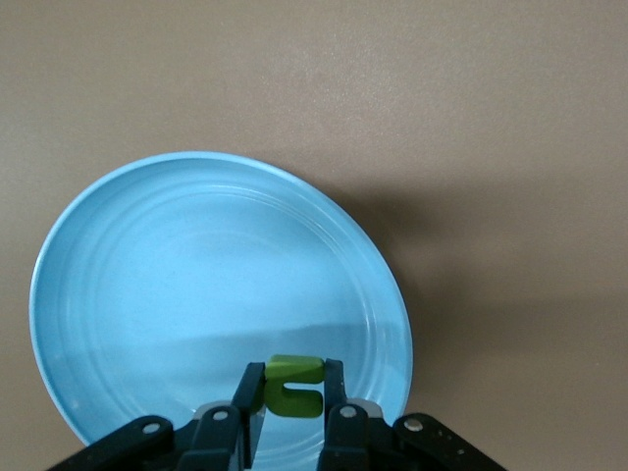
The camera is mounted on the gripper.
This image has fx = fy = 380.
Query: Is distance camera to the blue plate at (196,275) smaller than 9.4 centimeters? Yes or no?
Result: No
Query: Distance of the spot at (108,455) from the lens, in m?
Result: About 0.096 meters.
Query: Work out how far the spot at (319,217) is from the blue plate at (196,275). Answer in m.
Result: It comes to 0.075 meters.
